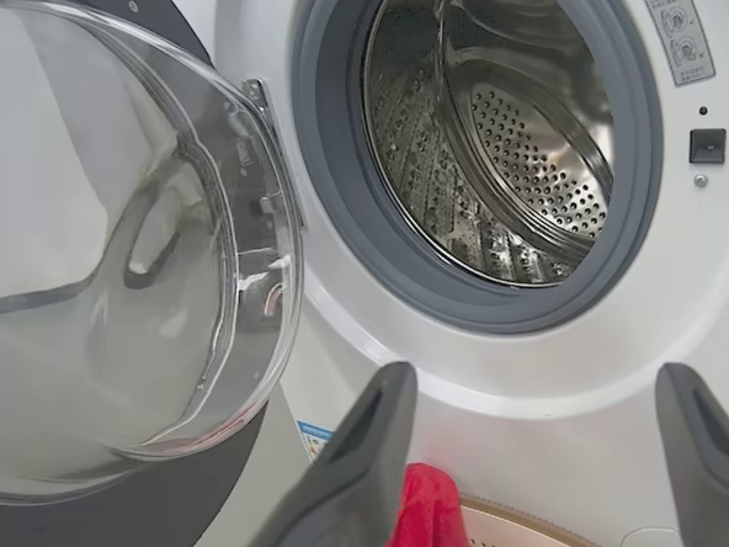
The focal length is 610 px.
[request] Which of the two, point 254,5 or point 579,67, is further from the camera?
[reply] point 579,67
[request] dist point 579,67 to point 259,479? Roughly is fine.
[reply] 0.70 meters
[request] For my depth test, please say which of point 574,362 and point 329,171 is the farther object.
[reply] point 329,171
[request] What is the depth separation between point 283,42 and point 483,104, the farther of the two? Roughly is fine.
[reply] 0.30 meters
